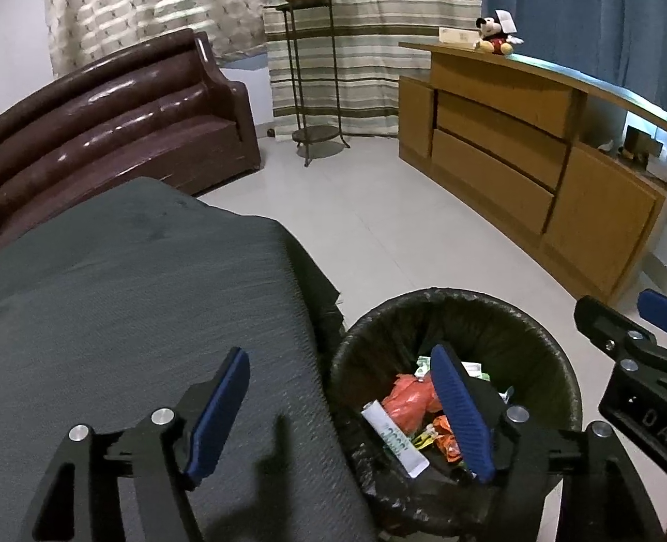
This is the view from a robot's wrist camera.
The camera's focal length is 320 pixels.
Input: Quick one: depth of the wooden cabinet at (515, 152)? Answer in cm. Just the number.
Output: 90.1
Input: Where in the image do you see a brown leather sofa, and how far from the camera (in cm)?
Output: (106, 130), 140.4 centimetres
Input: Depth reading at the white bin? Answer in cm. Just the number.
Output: can't see any white bin
